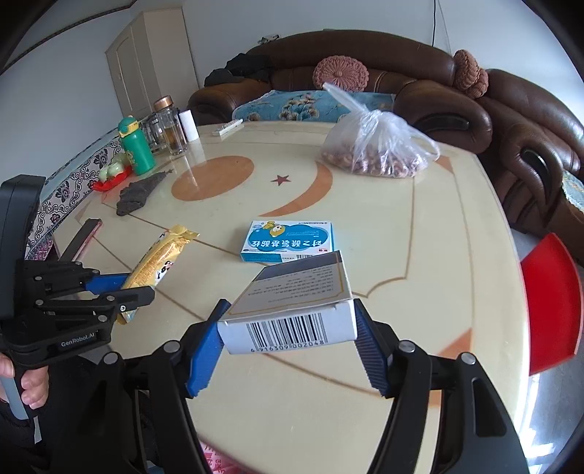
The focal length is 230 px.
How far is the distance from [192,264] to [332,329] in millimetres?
265

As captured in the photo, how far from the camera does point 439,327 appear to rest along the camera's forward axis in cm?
19.3

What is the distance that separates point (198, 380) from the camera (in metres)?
0.07

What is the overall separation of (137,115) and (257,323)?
3371 millimetres

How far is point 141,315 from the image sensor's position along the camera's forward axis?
248 millimetres

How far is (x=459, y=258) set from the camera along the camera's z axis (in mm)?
246

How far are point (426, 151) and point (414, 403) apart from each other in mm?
411

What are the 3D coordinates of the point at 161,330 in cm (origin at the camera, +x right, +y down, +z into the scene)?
(-15.9, 10.5, 23.2)

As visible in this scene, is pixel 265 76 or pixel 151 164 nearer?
pixel 151 164

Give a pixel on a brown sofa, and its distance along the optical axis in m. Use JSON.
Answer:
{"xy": [401, 73], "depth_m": 1.007}

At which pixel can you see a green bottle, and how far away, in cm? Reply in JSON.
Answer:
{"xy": [134, 145], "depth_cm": 51.6}

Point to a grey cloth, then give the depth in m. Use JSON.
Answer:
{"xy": [136, 193], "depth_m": 0.434}

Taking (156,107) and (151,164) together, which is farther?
(151,164)

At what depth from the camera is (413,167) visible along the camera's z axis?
1.221 feet

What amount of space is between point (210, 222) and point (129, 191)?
0.968 feet

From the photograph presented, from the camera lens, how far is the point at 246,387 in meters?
0.18

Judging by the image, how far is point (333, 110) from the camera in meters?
0.94

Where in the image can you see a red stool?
[550, 302]

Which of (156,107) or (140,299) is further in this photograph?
(156,107)

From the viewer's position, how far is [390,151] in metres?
0.37

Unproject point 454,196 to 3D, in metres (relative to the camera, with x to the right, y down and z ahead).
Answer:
(0.311, -0.093, 0.333)
